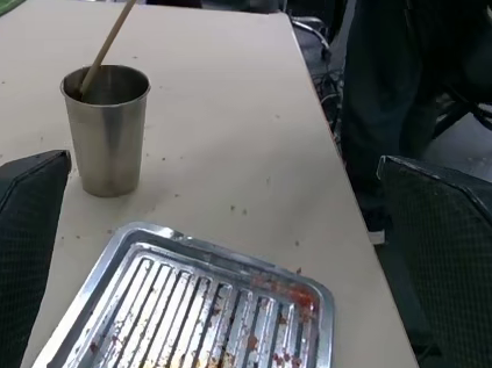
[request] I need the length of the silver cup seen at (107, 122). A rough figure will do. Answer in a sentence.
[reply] The object referred to as the silver cup seen at (107, 122) is roughly 96 mm long.
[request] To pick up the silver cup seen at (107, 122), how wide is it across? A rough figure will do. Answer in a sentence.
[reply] The span of the silver cup seen at (107, 122) from edge to edge is 49 mm.
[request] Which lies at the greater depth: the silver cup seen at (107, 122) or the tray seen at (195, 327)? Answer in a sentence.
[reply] Out of the silver cup seen at (107, 122) and the tray seen at (195, 327), the one further from the camera is the silver cup.
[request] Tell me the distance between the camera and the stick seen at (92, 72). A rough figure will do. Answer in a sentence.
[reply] The camera depth at the stick seen at (92, 72) is 327 mm.
